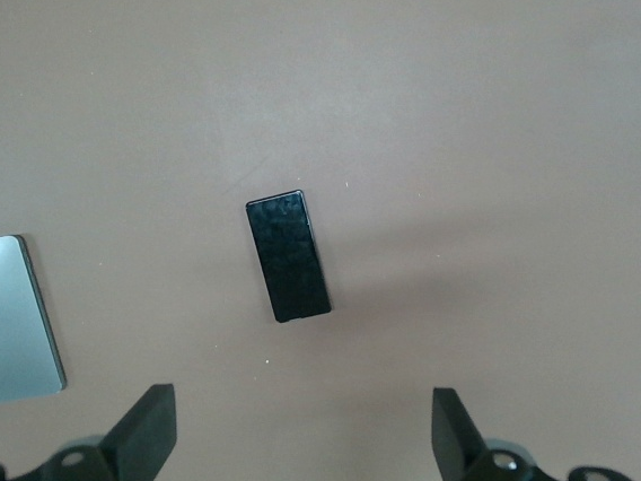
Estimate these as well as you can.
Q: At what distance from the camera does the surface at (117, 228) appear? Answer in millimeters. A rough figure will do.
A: Depth: 551 millimeters.
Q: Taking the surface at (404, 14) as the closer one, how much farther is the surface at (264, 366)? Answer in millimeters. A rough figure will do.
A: 75 millimeters, approximately.
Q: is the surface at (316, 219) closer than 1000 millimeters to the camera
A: yep
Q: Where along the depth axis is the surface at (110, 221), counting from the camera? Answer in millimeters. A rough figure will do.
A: Close to 550 millimeters.
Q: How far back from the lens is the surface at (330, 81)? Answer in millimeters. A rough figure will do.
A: 514 millimeters, roughly.
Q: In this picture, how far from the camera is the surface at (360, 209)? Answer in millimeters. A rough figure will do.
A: I'd estimate 539 millimeters.
